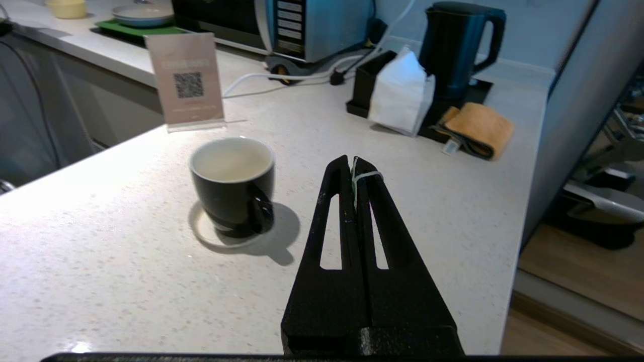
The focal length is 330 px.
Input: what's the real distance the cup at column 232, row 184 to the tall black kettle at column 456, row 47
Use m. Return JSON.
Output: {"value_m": 0.587}
